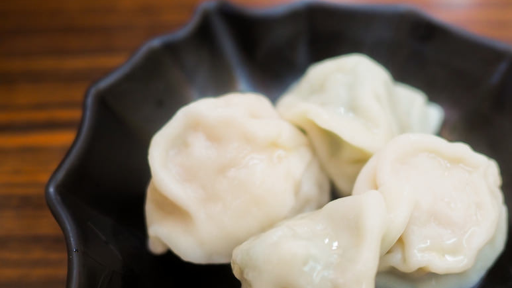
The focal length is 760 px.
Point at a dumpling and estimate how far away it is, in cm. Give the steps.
Location: (226, 177)
Edge pixels: (146, 223), (303, 134)
Apparent span = sqrt((303 - 146)^2 + (223 - 134)^2) = 180 px
Real span ≈ 4.8 cm
Distance from the camera = focal length * real span / apparent span = 760 * 4.8 / 180 = 20.3 cm
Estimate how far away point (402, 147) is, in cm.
20.1
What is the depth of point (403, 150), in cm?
20.1
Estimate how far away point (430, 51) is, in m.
0.244
